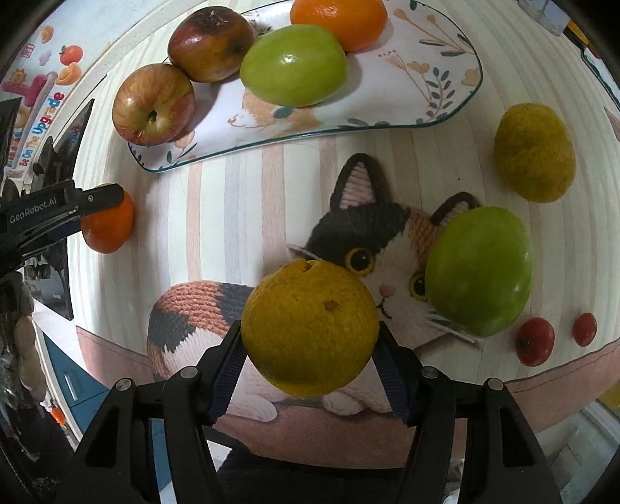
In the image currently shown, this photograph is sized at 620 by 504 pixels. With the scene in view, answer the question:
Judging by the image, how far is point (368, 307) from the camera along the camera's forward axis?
3.73 inches

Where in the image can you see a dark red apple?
[211,44]

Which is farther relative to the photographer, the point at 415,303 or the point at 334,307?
the point at 415,303

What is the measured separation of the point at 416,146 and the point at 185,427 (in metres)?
0.167

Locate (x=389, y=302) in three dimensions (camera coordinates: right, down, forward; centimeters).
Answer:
(4.6, 2.2, 13.0)

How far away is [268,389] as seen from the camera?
0.151 m

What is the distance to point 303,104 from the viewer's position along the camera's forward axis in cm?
11.2

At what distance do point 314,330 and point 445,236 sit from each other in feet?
0.228

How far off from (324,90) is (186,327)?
0.606ft

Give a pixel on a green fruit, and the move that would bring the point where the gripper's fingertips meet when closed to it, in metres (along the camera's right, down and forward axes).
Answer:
(293, 65), offset (-0.009, -0.132, -0.043)

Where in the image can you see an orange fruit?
[339,21]

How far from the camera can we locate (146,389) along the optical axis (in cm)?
6.3

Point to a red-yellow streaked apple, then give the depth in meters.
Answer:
(153, 104), 0.101 meters

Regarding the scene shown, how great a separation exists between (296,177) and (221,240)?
65 mm

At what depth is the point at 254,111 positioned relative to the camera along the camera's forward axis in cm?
13.6

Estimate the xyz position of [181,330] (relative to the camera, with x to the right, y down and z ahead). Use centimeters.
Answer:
(-10.1, 5.3, 16.8)

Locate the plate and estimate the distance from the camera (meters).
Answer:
(426, 78), 0.106 meters

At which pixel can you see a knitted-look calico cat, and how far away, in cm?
(371, 248), 13.1 cm

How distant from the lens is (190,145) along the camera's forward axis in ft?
0.475

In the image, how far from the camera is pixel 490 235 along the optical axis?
0.254 feet

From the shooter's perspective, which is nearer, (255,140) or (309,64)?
(309,64)

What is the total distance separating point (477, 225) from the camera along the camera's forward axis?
3.22 inches
